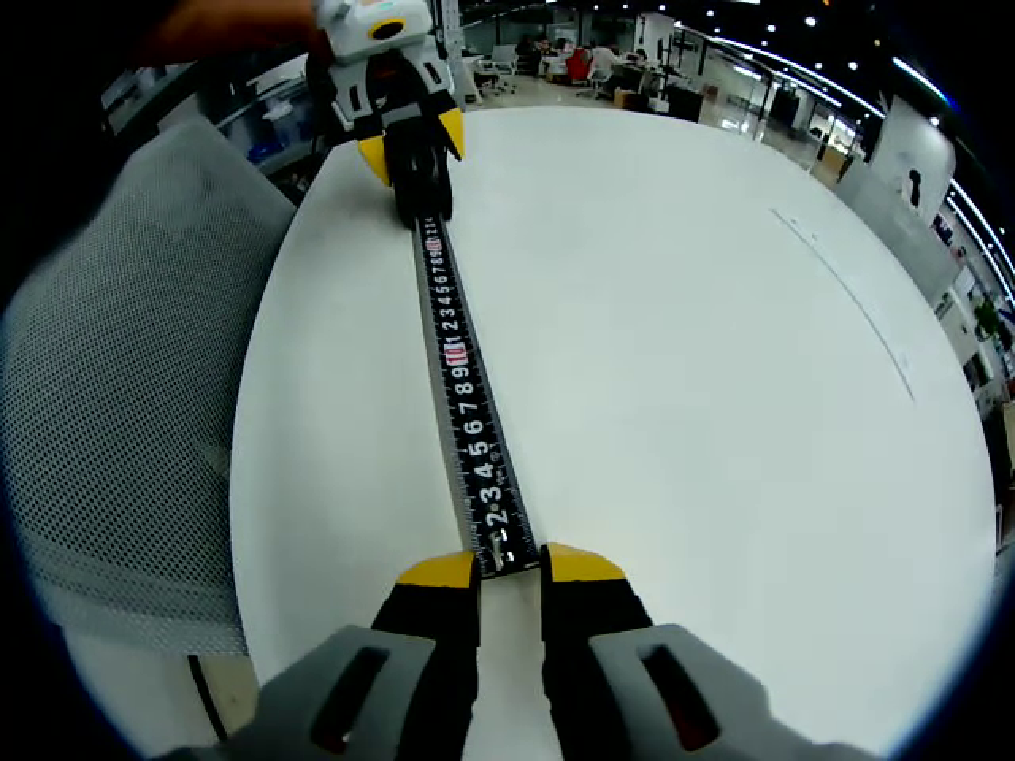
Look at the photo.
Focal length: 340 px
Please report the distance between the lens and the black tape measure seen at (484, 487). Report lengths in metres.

0.127 metres

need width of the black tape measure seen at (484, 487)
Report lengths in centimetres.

2.5 centimetres

